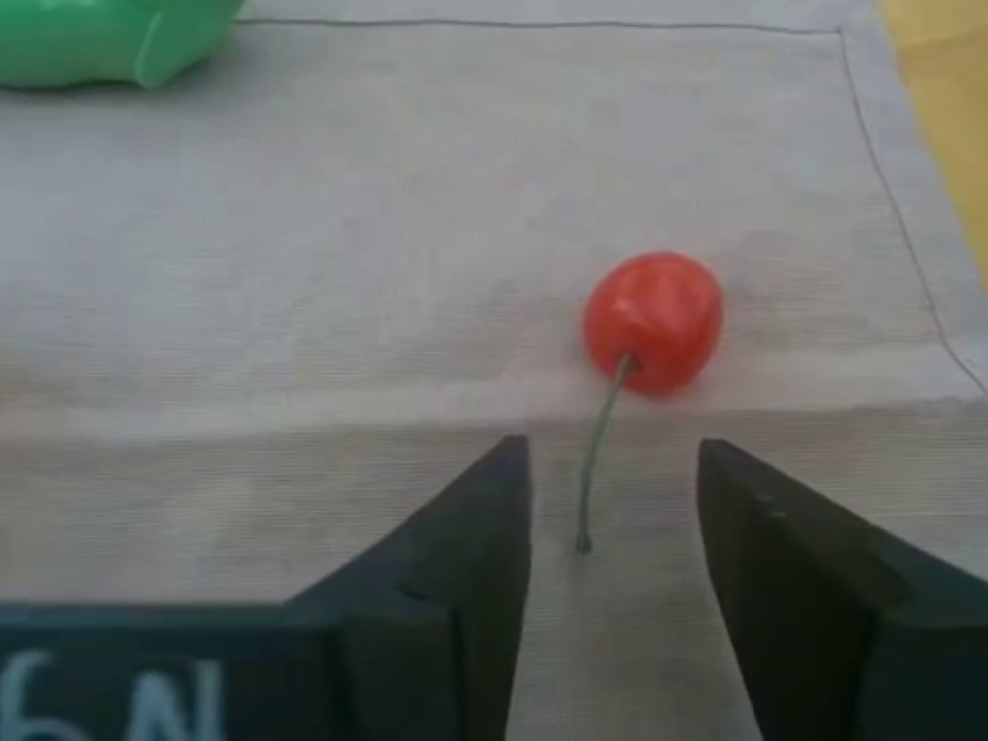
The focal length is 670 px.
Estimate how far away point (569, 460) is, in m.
0.122
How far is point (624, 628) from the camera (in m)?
0.111
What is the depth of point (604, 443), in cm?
12.4
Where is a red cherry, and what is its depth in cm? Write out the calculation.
Pixel: (653, 320)
Edge pixels: (622, 382), (685, 256)
Apparent span = √((685 − 622)² + (382 − 256)²) = 141 px
True span ≈ 2.5 cm
Depth = focal length × true span ÷ apparent span = 670 × 2.5 ÷ 141 = 11.9 cm
